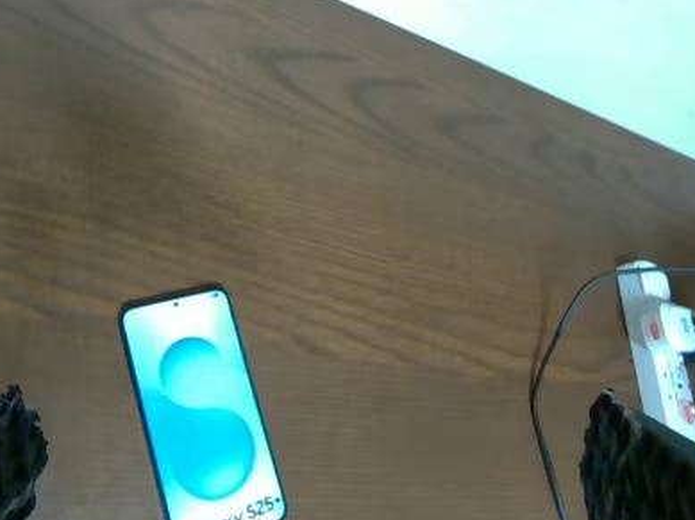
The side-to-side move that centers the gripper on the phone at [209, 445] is 0.068 m left.
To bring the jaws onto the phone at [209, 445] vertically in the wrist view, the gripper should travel 0.211 m down.
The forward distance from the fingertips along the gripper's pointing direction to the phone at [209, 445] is 0.197 m.
